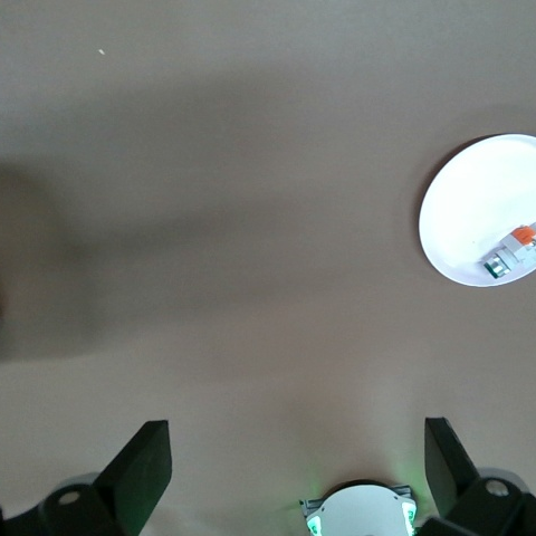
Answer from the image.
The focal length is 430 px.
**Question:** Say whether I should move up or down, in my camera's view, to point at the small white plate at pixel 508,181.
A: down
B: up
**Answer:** B

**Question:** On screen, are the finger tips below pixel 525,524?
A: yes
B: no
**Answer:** B

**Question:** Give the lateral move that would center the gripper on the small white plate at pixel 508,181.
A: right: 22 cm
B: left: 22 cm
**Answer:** A

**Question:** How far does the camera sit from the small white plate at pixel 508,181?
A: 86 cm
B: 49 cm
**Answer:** B

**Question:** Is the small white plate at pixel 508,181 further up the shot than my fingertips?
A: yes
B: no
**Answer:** A

